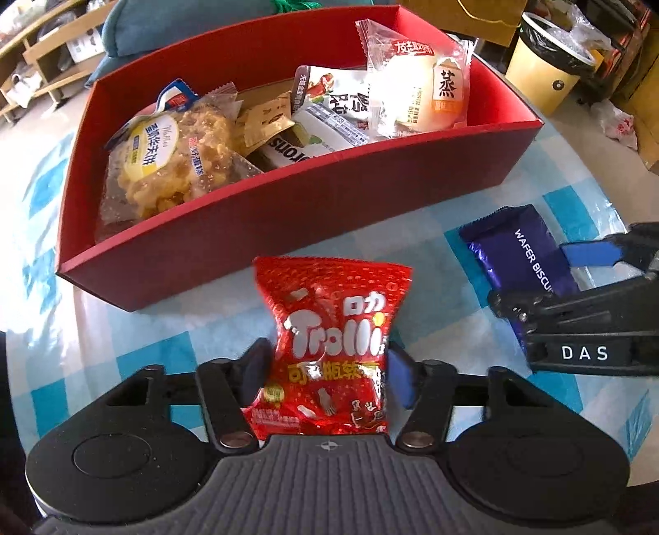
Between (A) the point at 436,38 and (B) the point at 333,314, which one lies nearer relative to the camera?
(B) the point at 333,314

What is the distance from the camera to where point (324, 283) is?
0.143 meters

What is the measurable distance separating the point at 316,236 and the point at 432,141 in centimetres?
7.9

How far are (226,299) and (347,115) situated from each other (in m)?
0.142

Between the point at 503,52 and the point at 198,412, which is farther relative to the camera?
the point at 503,52

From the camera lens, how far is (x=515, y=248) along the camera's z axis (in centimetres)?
16.6

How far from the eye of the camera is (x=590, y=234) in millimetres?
193

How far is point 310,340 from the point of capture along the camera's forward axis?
0.446 ft

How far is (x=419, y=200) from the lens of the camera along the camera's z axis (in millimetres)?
176

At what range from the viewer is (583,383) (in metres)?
0.154

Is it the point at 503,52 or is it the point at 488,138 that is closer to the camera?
the point at 488,138

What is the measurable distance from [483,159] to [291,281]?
5.14 inches

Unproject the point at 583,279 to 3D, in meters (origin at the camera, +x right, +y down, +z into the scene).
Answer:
(0.198, 0.001, 0.179)

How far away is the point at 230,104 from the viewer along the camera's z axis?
193mm

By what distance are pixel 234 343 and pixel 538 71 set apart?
95.2cm

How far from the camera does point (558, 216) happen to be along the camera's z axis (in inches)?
7.67

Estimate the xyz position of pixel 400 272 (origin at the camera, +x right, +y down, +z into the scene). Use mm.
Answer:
(34, -3, 142)
